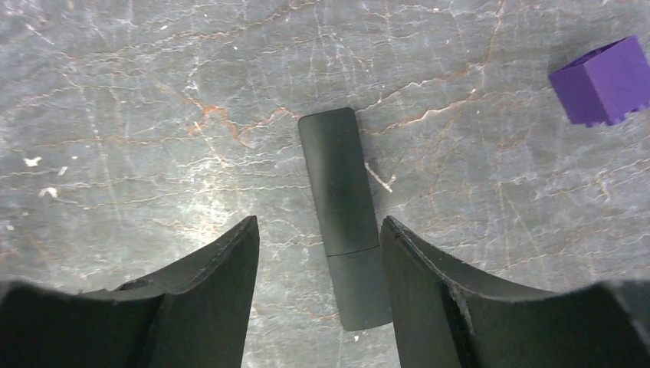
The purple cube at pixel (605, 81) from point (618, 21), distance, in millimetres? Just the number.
62

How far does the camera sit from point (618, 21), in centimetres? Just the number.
21.6

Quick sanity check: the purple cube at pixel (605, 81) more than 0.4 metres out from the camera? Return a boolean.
False

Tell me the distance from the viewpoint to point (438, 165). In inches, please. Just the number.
9.0

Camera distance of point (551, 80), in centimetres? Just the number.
21.9

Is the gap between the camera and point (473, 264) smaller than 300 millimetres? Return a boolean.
True

